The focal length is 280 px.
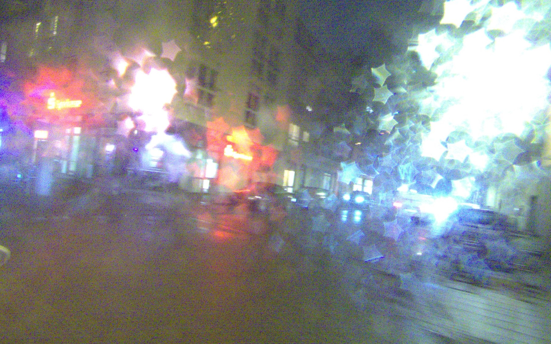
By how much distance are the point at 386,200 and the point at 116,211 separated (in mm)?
51488

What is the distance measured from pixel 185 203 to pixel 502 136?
157ft

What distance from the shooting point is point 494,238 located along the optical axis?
25.2ft

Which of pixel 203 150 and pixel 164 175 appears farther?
pixel 164 175

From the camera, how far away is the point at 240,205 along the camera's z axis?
1334 centimetres

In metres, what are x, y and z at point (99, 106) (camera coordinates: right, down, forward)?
(-7.96, -3.16, 12.71)

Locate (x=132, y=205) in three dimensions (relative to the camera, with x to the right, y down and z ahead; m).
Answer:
(-5.06, 0.86, 9.90)

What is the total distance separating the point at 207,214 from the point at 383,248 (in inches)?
244

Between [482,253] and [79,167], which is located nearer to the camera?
[482,253]

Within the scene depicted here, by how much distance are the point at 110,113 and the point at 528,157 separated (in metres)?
29.8

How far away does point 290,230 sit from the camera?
29.8 ft

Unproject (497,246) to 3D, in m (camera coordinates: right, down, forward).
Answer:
(4.82, 1.40, 6.17)

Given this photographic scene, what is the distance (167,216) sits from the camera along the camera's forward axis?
29.6 feet

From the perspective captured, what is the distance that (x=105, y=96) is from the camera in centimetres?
1268

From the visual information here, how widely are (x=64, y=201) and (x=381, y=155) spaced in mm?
51504

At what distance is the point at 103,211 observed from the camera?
8.30 m

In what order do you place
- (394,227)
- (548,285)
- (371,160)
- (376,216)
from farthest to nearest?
(371,160) > (376,216) > (394,227) > (548,285)

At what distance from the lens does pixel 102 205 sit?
890 cm

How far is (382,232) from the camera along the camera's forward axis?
11885 millimetres

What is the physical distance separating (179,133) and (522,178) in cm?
2748

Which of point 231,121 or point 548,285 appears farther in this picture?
point 231,121

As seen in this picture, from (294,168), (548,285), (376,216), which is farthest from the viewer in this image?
(294,168)

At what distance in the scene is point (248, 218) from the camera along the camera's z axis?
437 inches
